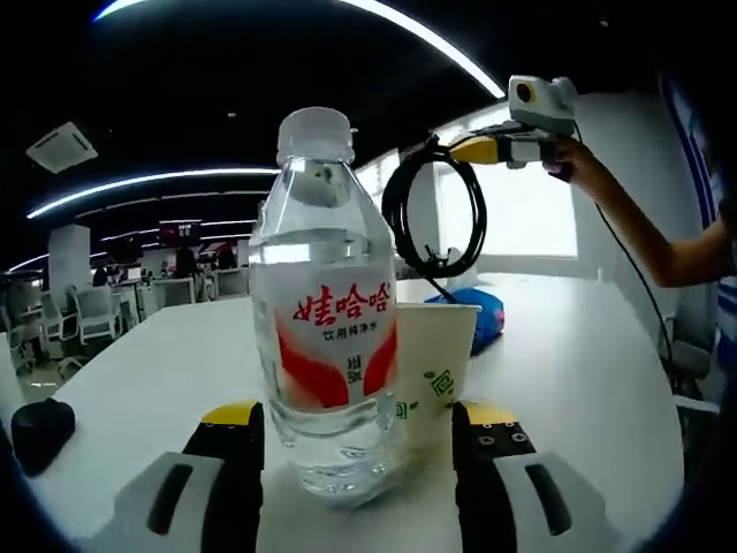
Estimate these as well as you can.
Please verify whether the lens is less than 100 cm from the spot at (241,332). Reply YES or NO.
YES.
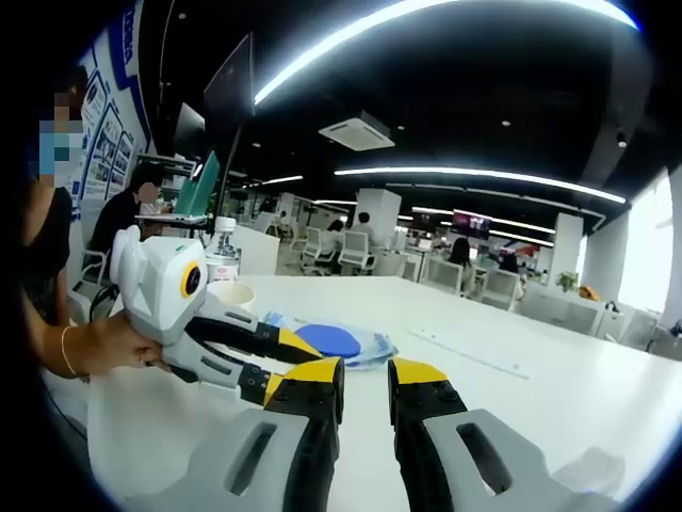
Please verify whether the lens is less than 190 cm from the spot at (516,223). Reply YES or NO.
NO.
